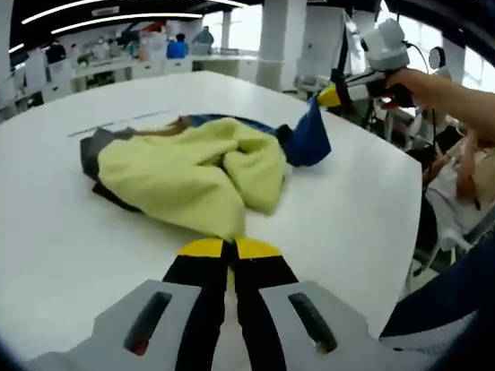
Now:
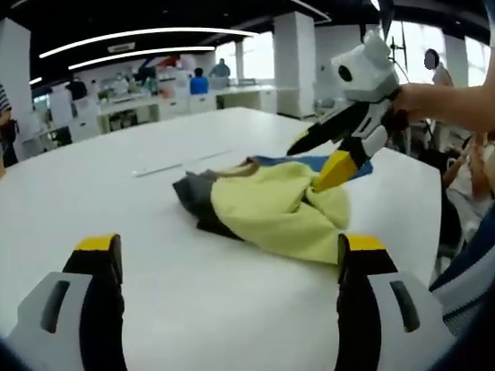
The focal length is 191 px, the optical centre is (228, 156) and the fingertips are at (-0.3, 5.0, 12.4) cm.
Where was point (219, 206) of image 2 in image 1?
[105, 167]
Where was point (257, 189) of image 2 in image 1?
[167, 149]
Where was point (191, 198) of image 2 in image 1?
[85, 157]
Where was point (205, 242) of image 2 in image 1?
[94, 207]
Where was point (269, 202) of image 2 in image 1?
[167, 164]
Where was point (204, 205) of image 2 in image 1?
[91, 165]
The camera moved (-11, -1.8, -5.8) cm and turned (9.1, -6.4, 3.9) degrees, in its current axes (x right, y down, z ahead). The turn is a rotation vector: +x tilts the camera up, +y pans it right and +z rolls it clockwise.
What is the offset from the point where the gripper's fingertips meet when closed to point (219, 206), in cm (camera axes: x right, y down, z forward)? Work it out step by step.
Match in image 1: (105, 167)
Lens distortion: too large to triangulate
Depth by eye ≈ 25.1 cm
Right of the camera ≈ -1.3 cm
Down from the camera ≈ 6.8 cm
Offset = (right, down, depth) − fingertips = (-1.3, 6.8, 25.1) − (-0.3, 5.0, 12.4) = (-1.0, 1.8, 12.7) cm
Is that point where the fingertips would close? no
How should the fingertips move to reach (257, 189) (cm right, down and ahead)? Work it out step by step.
Match in image 1: (167, 149)
Lens distortion: small
Corrected for the turn = (167, 149) rotated by (-9.1, 6.4, -3.9) degrees = (190, 183)
Disparity in x = 190 − 257 = -67 px
Pixels from centre = 190 − 228 = -38 px
Depth = (focal length × move right − pixels from centre × move ahead) / disparity = (191 × (-11) − (-38) × (-5.8)) / (-67) = (-2101 − 220.4) / (-67) = -2321.4 / (-67) = 34.6 cm
Right of the camera ≈ 5.4 cm
Down from the camera ≈ 6.1 cm
Offset = (right, down, depth) − fingertips = (5.4, 6.1, 34.6) − (-0.3, 5.0, 12.4) = (5.7, 1.1, 22.2) cm
Is that point where the fingertips would close? no
